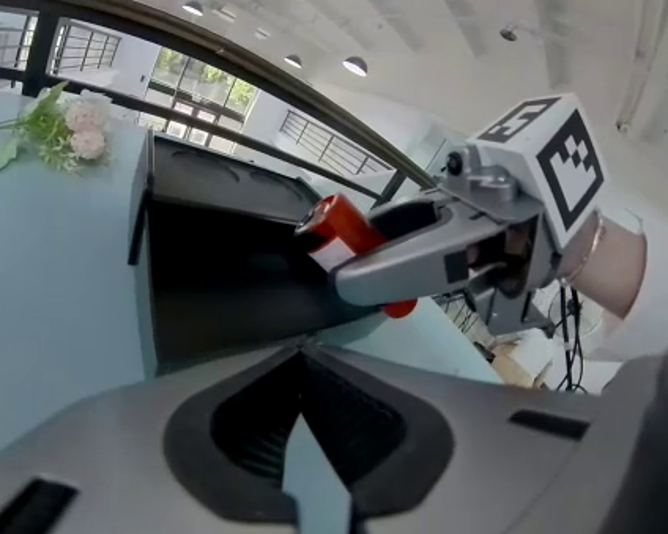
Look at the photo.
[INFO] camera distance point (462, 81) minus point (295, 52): -0.93 meters
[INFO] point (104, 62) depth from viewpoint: 2.35 meters
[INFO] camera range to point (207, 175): 0.21 meters
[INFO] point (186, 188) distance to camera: 0.18 meters
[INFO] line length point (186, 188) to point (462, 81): 5.47 meters
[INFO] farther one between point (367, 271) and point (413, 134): point (413, 134)
